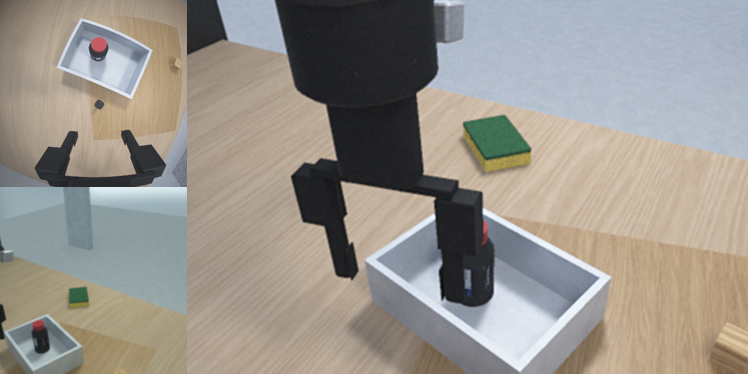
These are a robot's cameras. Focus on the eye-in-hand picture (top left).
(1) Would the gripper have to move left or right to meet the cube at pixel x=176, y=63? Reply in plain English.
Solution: Compared with the jaws, the cube at pixel x=176, y=63 is off to the right.
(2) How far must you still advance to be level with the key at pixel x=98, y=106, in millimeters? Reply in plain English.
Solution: The along-axis distance from the fingertips to the key at pixel x=98, y=106 works out to 154 millimeters.
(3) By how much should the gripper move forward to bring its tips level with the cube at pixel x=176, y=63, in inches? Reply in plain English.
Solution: The axial distance from the jaws to the cube at pixel x=176, y=63 is 5.2 inches.
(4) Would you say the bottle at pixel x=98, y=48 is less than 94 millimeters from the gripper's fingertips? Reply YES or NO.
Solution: NO
